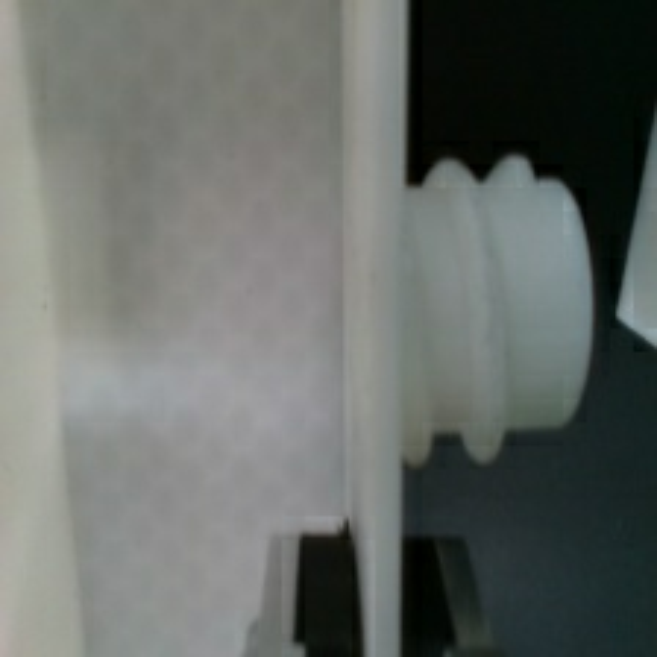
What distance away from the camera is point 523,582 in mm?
110

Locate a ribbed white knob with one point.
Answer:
[517,309]

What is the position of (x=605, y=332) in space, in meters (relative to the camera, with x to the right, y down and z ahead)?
(0.060, 0.001, 0.102)

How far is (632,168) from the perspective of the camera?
3.79 inches

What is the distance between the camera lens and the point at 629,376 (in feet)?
0.340

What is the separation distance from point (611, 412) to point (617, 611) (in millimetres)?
30

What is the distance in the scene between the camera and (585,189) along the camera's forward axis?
0.097 m

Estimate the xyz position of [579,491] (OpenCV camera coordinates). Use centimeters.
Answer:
(5.7, 2.2, 10.7)

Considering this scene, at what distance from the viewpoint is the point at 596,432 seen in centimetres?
10.5

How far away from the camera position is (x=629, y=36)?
0.302 ft

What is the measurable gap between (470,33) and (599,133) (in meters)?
0.030

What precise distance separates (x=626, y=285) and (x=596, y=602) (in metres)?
0.044

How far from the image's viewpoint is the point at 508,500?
0.107 m

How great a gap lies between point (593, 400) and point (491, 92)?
46 millimetres

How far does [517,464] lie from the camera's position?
106 mm
